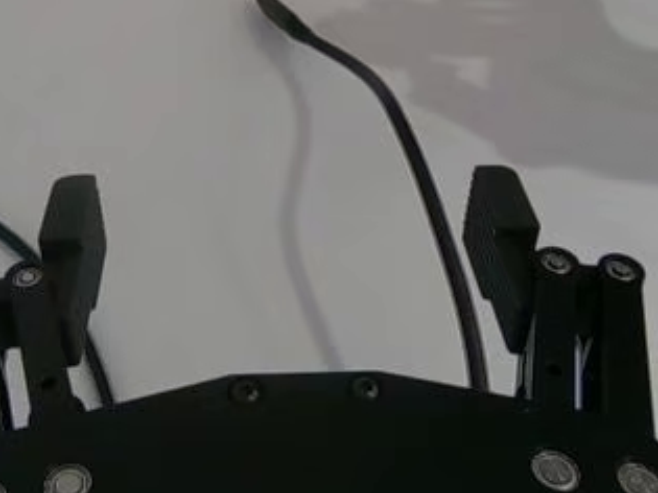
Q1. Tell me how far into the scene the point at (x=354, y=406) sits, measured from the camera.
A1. 12 cm

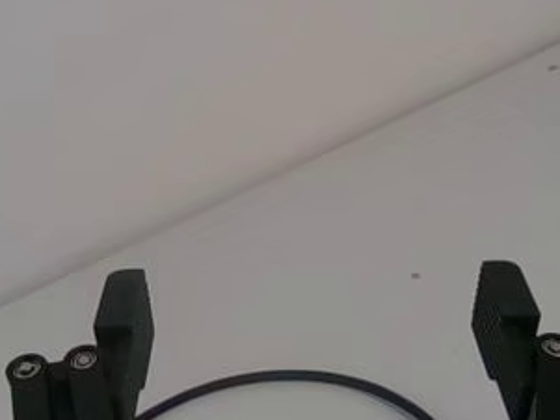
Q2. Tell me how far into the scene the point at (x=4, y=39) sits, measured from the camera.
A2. 44 cm

